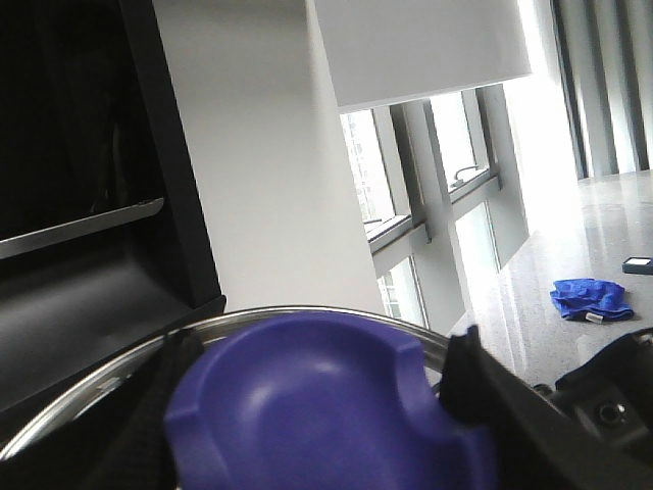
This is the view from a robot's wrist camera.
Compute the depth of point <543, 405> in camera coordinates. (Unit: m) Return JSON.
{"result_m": 0.076}
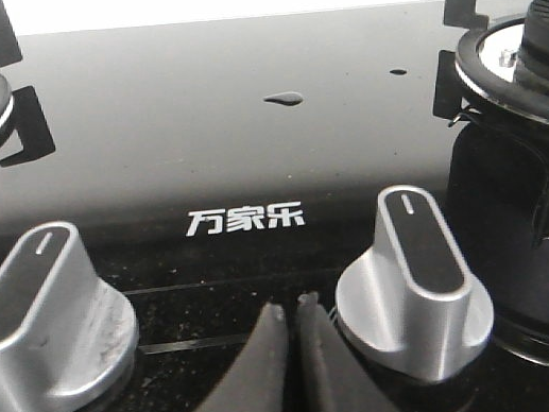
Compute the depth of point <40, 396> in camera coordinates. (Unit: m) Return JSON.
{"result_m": 0.124}
